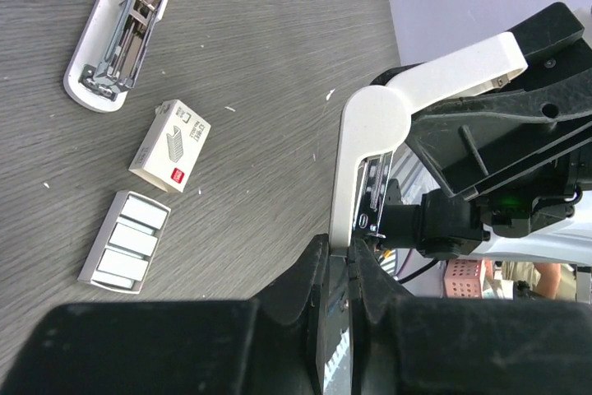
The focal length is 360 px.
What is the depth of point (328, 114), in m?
0.430
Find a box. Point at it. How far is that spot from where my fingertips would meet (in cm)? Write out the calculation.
Where the fingertips would meet: at (334, 242), depth ≈ 14.9 cm
Box: at (166, 156), depth ≈ 22.5 cm
Ahead = object depth - fingertip depth = 22.5 - 14.9 = 7.6 cm
Right of the fingertips ≈ -10.9 cm
Down from the fingertips ≈ -4.5 cm
Straight-line distance = sqrt(ahead^2 + right^2 + down^2) = sqrt(7.6^2 + (-10.9)^2 + (-4.5)^2) = 14.0 cm
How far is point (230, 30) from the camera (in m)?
0.296
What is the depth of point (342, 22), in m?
0.467
